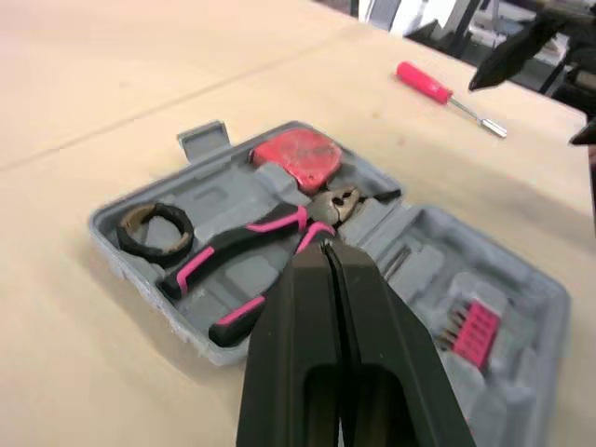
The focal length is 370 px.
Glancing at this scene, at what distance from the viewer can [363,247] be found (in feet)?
0.767

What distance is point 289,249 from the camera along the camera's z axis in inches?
9.02

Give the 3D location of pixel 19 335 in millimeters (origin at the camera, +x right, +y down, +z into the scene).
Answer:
(-133, 52, 170)

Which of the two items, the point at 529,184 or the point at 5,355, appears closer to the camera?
the point at 5,355

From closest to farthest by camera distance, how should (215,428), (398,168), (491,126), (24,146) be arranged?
(215,428) < (24,146) < (398,168) < (491,126)

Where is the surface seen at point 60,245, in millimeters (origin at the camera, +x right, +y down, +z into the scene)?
(-138, 11, 208)

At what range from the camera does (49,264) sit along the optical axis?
198 millimetres

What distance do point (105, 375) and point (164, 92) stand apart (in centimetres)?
28.1

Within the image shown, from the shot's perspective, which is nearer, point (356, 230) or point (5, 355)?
point (5, 355)

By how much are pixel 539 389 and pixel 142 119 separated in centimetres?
34.4

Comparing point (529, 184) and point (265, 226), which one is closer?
point (265, 226)

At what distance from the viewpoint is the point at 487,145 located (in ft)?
1.420

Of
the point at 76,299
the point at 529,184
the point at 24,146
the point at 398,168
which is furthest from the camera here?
the point at 529,184

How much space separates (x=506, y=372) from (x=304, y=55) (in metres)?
0.459

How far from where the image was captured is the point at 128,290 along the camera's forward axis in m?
0.198

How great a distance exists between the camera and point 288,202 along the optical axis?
0.258 m

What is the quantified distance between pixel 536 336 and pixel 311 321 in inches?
8.73

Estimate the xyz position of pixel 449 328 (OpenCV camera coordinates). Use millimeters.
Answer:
(87, 60, 211)

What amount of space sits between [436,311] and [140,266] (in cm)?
17.2

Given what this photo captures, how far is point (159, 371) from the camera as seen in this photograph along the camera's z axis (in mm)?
172

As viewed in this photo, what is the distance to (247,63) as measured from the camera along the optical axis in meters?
0.447

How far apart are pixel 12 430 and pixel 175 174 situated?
0.153 metres

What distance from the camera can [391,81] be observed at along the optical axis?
0.510 meters
